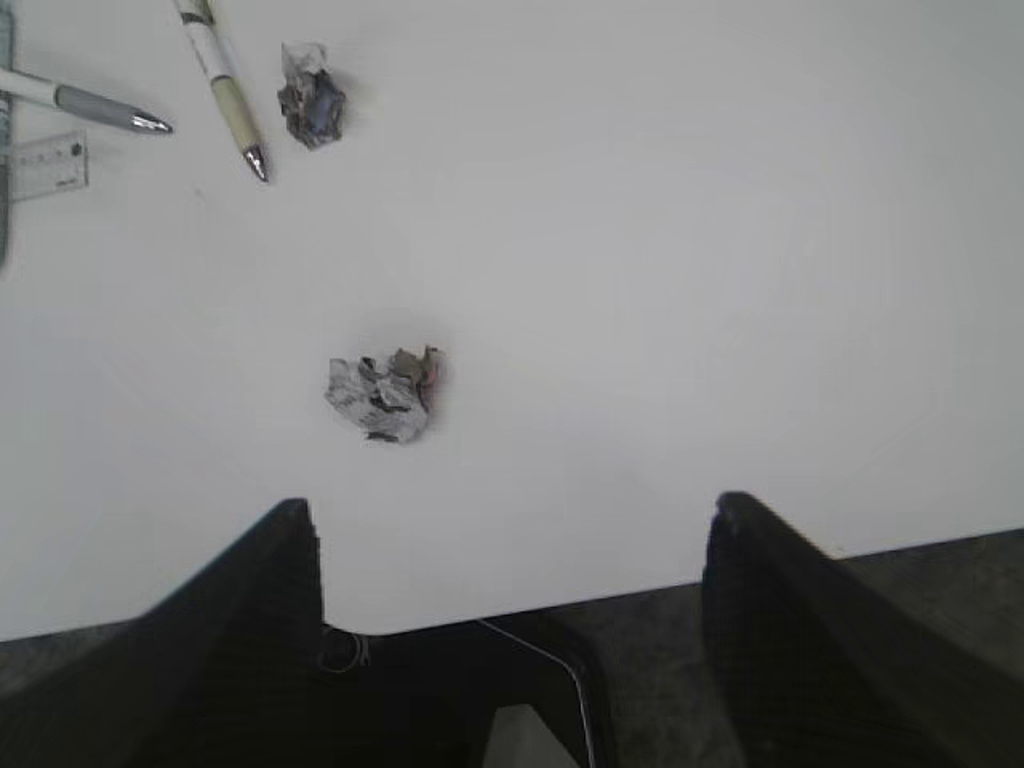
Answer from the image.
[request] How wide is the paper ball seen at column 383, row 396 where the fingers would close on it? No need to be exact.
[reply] Something like 5cm.
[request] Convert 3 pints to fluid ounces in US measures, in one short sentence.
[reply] Three US pints is 48 US fluid ounces.
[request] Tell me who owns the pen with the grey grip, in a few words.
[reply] Can't tell from the photo.
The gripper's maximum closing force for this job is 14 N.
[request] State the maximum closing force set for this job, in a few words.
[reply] 14 N at most.
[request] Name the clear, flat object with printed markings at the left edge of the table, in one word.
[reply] Ruler
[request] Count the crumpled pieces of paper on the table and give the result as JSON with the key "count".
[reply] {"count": 2}
